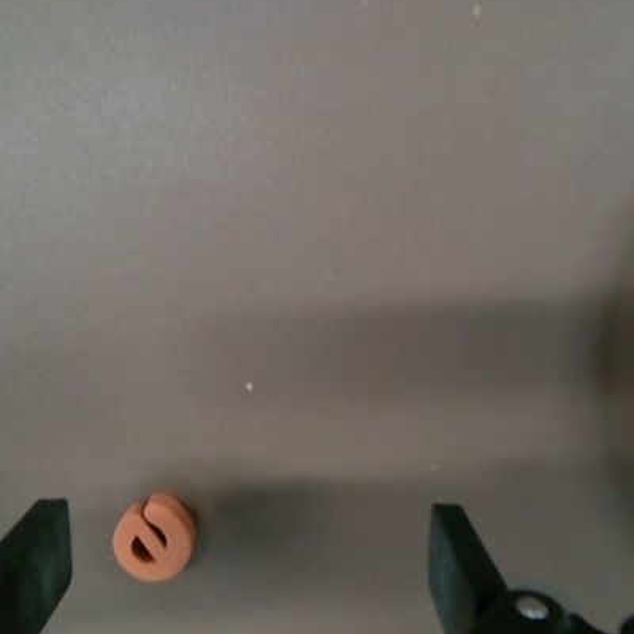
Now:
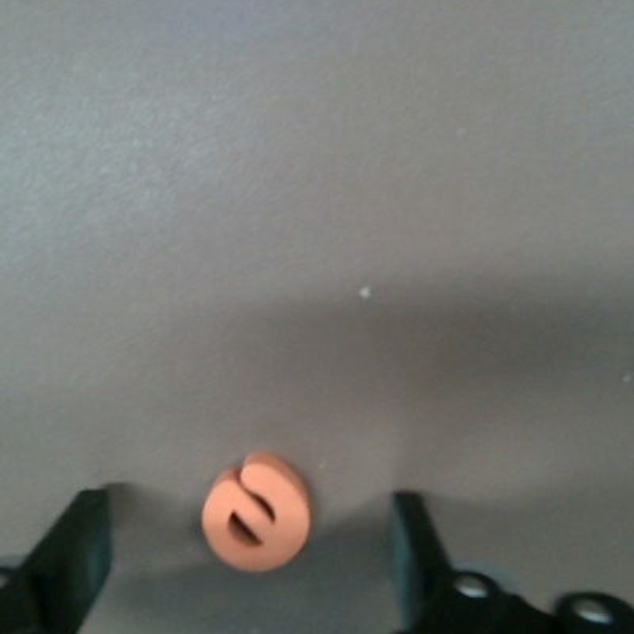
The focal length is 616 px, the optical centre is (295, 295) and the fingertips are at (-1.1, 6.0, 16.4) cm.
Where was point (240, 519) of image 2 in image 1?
[141, 543]
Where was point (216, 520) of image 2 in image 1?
[122, 542]
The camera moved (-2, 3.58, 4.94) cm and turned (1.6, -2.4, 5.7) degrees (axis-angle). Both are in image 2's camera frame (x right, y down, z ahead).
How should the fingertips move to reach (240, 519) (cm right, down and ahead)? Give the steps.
Same point in image 1: (141, 543)
Lens distortion: small
Without the rotation = (141, 543) rotated by (-1.6, 2.4, -5.7) degrees = (193, 574)
Disparity in y = 574 - 519 = 55 px
Pixels from centre = 574 - 295 = 279 px
Depth = (focal length * move down - pixels from centre * move ahead) / disparity = (616 * 3.58 - 279 * 4.94) / 55 = (2205.28 - 1378.26) / 55 = 827.02 / 55 = 15.0 cm
Right of the camera = (x - centre x) * depth / focal length = (240 - 295) * 15.0 / 616 = -1.3 cm
Down from the camera = (y - centre y) * depth / focal length = (519 - 295) * 15.0 / 616 = 5.5 cm
From the fingertips = (right, down, depth) - fingertips = (-1.3, 5.5, 15.0) - (-1.1, 6.0, 16.4) = (-0.2, -0.5, -1.4) cm
Would closing now pinch that exact spot? yes
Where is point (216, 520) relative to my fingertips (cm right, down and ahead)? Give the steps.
Same point in image 1: (122, 542)
Lens distortion: small
Without the rotation = (122, 542) rotated by (-1.6, 2.4, -5.7) degrees = (174, 574)
Disparity in y = 574 - 520 = 54 px
Pixels from centre = 574 - 295 = 279 px
Depth = (focal length * move down - pixels from centre * move ahead) / disparity = (616 * 3.58 - 279 * 4.94) / 54 = (2205.28 - 1378.26) / 54 = 827.02 / 54 = 15.3 cm
Right of the camera = (x - centre x) * depth / focal length = (216 - 295) * 15.3 / 616 = -2.0 cm
Down from the camera = (y - centre y) * depth / focal length = (520 - 295) * 15.3 / 616 = 5.6 cm
From the fingertips = (right, down, depth) - fingertips = (-2.0, 5.6, 15.3) - (-1.1, 6.0, 16.4) = (-0.9, -0.4, -1.1) cm
Would closing now pinch that exact spot? yes
